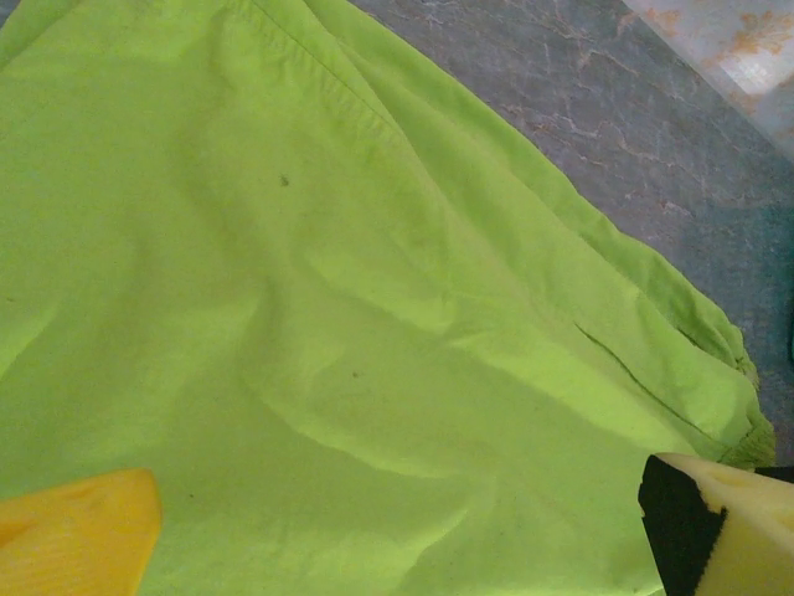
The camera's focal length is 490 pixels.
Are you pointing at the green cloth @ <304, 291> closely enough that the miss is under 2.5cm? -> nope
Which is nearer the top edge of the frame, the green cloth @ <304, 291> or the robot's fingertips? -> the green cloth @ <304, 291>
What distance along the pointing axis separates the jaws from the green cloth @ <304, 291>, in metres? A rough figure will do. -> about 0.14m
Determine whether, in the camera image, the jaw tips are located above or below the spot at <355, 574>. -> above
